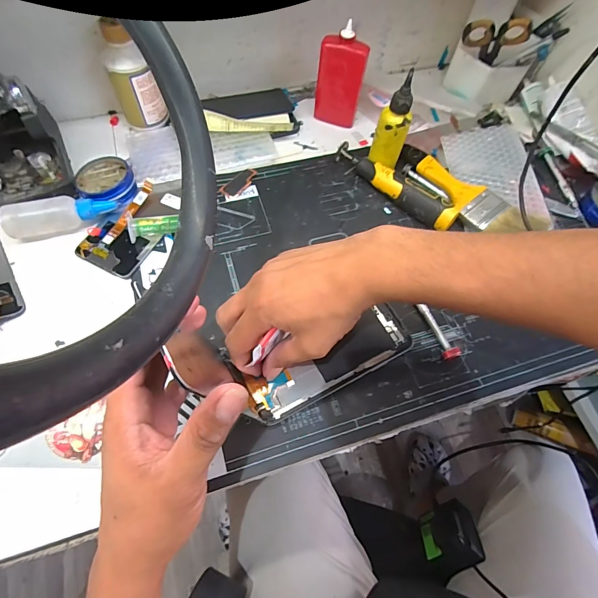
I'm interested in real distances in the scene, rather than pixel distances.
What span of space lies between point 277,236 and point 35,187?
271 millimetres

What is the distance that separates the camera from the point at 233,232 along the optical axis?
0.412 metres

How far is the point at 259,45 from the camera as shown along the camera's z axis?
46.4cm

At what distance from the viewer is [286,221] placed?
42.4 cm

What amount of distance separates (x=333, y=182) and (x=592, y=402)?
31.49 inches

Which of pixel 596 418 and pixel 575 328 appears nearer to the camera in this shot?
pixel 575 328

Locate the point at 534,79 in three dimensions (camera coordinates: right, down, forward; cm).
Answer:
(32.2, -29.9, 50.5)

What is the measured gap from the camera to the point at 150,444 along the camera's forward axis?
0.212 meters

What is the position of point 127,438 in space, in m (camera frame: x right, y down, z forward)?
(-0.098, 0.080, 0.208)

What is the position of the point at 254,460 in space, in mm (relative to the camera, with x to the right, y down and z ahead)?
(-38, 139, 315)

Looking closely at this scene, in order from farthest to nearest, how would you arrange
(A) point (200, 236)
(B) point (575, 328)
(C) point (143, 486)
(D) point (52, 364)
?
(B) point (575, 328) > (C) point (143, 486) > (A) point (200, 236) > (D) point (52, 364)

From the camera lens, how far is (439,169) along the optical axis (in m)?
0.435

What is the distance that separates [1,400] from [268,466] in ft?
0.914

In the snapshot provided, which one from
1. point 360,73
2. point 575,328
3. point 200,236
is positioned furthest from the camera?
point 360,73

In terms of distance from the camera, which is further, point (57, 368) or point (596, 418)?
point (596, 418)

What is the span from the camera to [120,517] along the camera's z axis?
0.670ft

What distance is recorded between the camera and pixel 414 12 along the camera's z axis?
48.8cm

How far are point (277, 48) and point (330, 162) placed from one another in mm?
163

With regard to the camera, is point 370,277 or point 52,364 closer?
point 52,364

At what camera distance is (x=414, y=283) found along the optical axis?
0.250 m

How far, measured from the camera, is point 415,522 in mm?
574

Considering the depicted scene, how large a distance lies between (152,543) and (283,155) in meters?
0.419

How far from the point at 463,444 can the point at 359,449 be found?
0.305 meters
